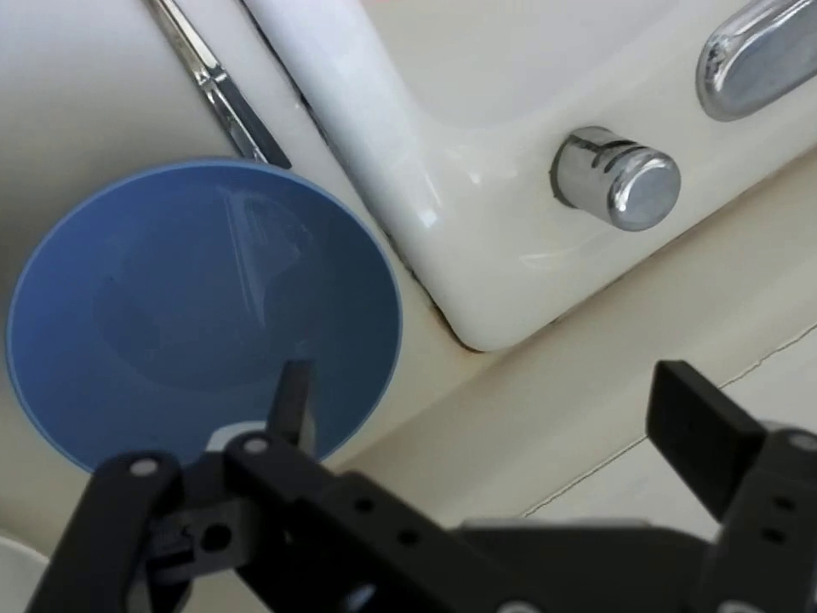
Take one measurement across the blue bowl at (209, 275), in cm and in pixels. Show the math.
Real span ≈ 16.2 cm
Edges: (7, 322), (398, 301)
Span in pixels = √((398 − 7)² + (322 − 301)²) = 392 px
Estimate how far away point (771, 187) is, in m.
0.39
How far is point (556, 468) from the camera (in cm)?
36.1
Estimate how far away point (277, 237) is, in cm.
31.3
